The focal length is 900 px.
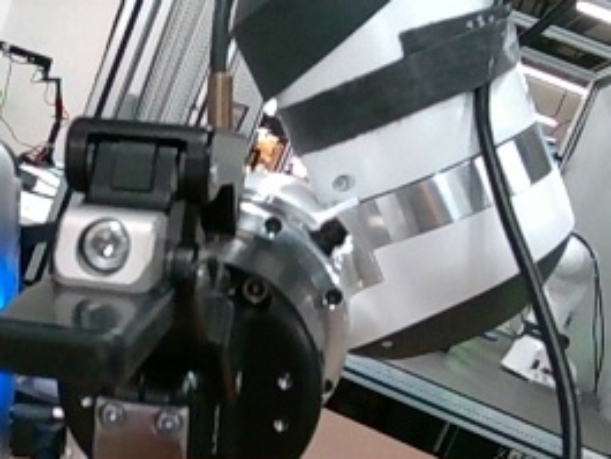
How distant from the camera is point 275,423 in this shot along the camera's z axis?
0.244 m

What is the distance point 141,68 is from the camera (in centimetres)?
156.1

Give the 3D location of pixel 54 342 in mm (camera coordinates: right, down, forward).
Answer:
(-36, 16, 125)

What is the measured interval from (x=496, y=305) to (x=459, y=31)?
0.103 meters

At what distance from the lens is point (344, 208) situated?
341mm

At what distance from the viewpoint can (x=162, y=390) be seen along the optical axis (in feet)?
0.660

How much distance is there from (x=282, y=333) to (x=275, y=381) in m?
0.014

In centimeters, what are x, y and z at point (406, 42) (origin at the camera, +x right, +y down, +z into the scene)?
(3.5, -6.6, 33.0)

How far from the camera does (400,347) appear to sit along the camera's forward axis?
358mm

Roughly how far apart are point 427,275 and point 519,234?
37mm

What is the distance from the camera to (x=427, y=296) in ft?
1.131

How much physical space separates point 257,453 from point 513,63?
185 millimetres

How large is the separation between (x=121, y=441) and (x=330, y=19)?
18.6cm

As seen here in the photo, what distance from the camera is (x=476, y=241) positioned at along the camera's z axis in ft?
1.111

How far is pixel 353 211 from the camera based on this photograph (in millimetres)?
341

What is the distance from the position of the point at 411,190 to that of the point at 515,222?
3.9 centimetres

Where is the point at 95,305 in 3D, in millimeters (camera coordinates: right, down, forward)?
(-33, 12, 137)

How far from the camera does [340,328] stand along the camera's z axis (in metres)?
0.288
